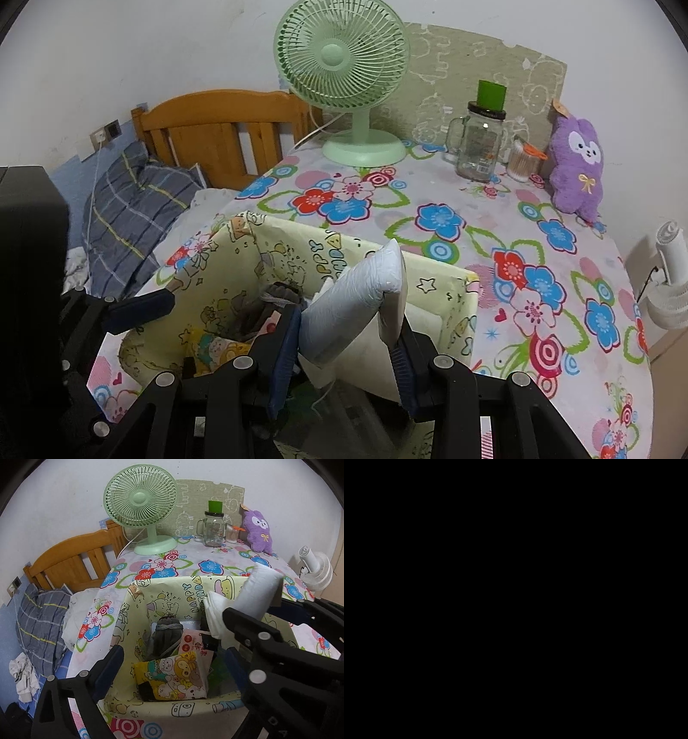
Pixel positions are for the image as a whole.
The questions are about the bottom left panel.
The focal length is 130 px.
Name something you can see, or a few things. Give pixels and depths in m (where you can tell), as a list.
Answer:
- cartoon-print tissue pack (172, 679): 0.119 m
- striped pillow (41, 618)
- wooden headboard (71, 560): 0.552 m
- glossy flower-print tablecloth (215, 560): 0.390 m

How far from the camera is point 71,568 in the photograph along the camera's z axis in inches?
23.27

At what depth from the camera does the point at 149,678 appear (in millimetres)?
126

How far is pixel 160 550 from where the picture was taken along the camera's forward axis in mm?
436

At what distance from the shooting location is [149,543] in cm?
46.0

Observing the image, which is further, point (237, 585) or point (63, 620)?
point (63, 620)

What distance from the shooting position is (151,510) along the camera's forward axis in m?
0.294

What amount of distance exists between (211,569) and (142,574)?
196mm

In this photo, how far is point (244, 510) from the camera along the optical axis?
0.414 m

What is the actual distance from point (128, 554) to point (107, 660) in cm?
47.5

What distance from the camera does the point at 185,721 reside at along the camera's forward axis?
0.068m

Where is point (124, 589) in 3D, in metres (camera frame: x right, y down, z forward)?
(-0.124, -0.052, 0.322)

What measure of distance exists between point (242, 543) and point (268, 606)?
0.578 metres

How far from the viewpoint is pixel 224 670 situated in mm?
145

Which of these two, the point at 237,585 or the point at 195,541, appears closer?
the point at 237,585

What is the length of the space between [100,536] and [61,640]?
57.0 centimetres

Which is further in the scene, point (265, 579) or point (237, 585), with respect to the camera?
point (237, 585)

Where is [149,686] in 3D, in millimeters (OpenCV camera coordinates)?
(-26, 83, 124)
